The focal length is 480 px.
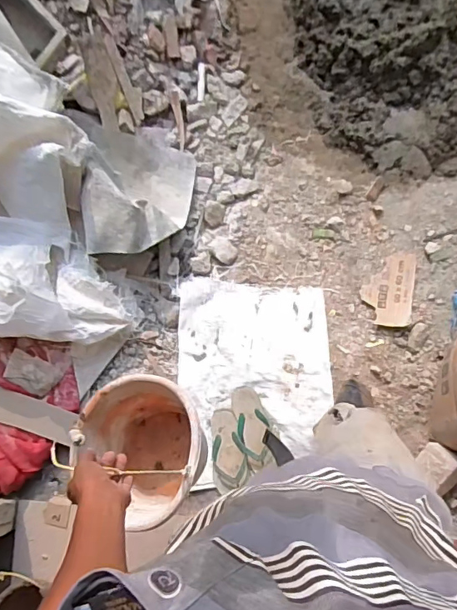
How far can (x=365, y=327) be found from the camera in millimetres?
1346

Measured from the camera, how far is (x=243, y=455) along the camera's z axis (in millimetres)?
1286

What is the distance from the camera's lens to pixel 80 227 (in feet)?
4.587

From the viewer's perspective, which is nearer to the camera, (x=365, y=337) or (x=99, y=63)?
(x=365, y=337)

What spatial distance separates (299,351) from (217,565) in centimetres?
107.8

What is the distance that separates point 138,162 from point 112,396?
871 millimetres

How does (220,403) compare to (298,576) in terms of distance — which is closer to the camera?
(298,576)

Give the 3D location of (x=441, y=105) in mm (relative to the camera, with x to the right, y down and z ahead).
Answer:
(631, -541, 1553)

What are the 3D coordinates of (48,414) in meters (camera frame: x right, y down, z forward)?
(-0.508, 0.331, 1.383)

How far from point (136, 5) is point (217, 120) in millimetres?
355

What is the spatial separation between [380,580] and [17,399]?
1314mm

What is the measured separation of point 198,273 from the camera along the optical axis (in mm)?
1483

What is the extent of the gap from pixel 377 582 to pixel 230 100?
161.2cm

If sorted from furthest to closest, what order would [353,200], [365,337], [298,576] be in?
[353,200], [365,337], [298,576]

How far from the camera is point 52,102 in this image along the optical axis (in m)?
1.373

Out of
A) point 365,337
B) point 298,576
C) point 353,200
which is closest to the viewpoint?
point 298,576

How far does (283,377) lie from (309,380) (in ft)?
0.240

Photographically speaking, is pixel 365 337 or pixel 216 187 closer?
pixel 365 337

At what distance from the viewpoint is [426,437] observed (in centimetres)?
122.6

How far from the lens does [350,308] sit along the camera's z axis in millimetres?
1370

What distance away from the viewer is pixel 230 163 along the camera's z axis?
1643 mm

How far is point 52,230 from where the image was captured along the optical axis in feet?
4.527

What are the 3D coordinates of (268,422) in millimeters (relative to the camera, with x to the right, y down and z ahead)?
(115, 339, 1298)
